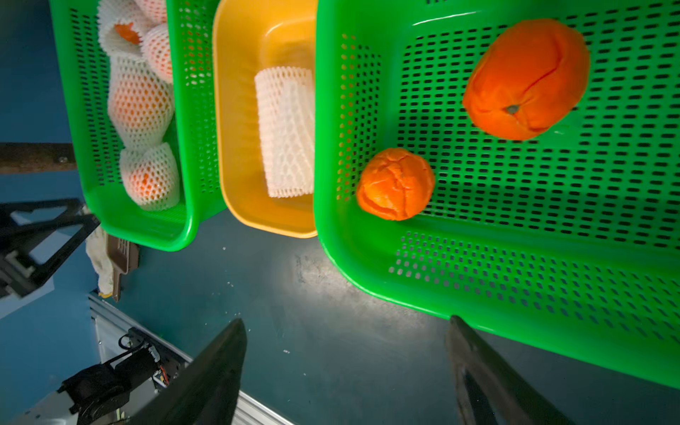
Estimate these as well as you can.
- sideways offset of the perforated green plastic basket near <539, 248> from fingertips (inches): right by 7.1
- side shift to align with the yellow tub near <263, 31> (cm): left by 9.9
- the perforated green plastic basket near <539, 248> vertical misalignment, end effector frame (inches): down by 1.8
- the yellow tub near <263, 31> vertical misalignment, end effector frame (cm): up by 13.0
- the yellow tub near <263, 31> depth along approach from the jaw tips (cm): 29.0
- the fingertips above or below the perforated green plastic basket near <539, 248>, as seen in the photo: below
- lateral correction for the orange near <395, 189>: right
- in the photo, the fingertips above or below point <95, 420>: above
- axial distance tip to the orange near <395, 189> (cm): 12.4
